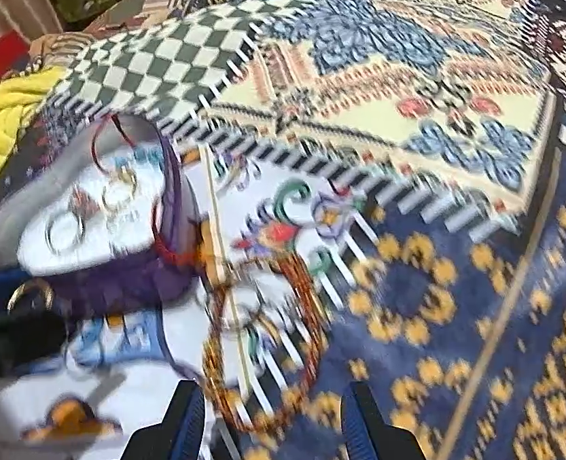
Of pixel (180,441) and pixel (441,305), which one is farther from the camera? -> pixel (441,305)
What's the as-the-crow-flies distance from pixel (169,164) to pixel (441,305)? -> 11.9 centimeters
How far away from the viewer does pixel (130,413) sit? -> 13.8 centimeters
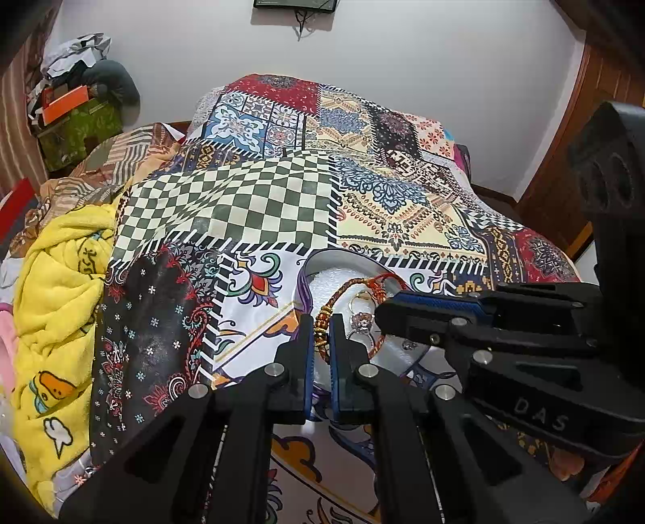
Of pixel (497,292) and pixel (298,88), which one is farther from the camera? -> pixel (298,88)
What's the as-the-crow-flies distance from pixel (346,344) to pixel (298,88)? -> 68.2 centimeters
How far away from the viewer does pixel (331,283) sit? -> 17.0 centimeters
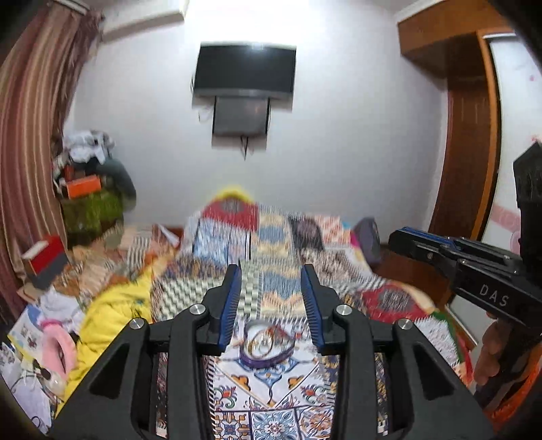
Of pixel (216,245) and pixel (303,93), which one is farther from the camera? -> pixel (303,93)
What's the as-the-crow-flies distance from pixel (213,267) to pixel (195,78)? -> 135.7 centimeters
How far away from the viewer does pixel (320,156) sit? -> 158.5 centimeters
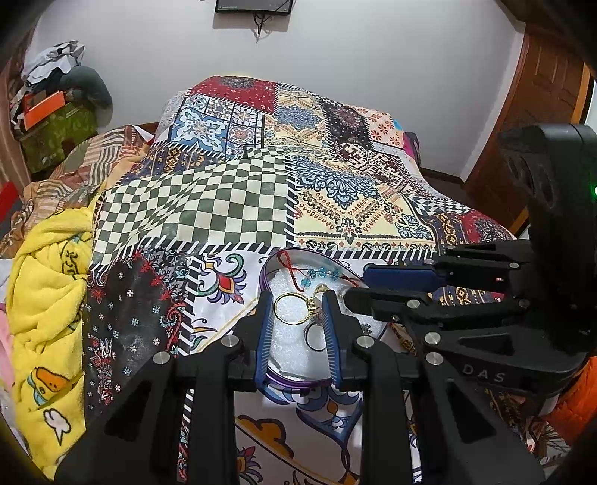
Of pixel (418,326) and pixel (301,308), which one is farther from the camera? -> pixel (301,308)
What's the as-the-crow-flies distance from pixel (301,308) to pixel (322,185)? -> 14.7 centimeters
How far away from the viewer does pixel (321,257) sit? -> 17.8 centimeters
